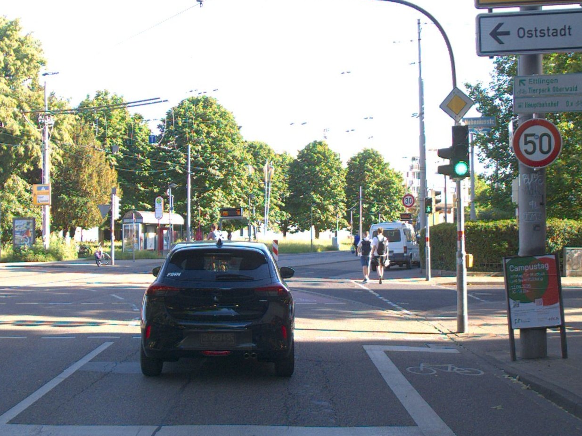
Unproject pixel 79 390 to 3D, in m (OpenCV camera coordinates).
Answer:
(-2.08, 1.63, 7.41)

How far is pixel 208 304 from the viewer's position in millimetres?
7757

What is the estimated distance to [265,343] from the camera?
7750mm

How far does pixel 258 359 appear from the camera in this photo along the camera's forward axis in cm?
778

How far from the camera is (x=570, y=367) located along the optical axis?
876 cm

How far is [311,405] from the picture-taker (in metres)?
7.03

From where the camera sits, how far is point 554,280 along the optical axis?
26.8 m

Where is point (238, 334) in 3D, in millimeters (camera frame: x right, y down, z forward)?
(-539, 1131, 7696)

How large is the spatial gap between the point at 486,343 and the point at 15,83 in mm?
44677

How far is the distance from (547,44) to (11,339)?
821cm

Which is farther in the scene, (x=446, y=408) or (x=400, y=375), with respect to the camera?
(x=400, y=375)

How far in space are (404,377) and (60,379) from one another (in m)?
3.72

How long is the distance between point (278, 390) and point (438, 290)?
49.5ft

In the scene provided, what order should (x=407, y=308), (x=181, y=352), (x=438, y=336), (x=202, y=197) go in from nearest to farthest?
(x=181, y=352), (x=438, y=336), (x=407, y=308), (x=202, y=197)

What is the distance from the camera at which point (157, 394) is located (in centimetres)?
748

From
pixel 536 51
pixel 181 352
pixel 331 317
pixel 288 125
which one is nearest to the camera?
pixel 181 352

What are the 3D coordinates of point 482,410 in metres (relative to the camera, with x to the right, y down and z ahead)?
(1.71, 1.65, 6.86)

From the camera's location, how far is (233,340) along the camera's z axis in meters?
7.67

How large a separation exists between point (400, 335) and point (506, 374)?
10.9 feet

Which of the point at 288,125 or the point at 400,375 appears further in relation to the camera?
the point at 288,125

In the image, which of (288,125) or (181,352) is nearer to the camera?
(181,352)

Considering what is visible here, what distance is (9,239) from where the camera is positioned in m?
52.6

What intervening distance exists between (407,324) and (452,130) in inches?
135
